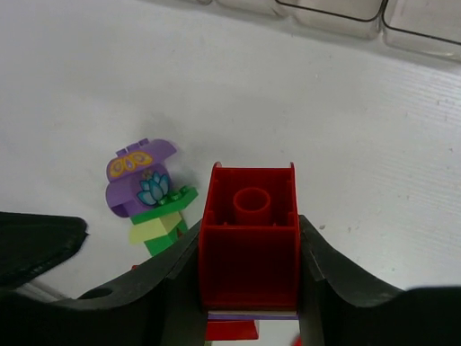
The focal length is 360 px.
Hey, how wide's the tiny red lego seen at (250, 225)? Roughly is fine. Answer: 3 cm.
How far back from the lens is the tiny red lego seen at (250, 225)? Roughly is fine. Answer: 13 cm.
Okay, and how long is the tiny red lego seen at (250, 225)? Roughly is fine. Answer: 5 cm.
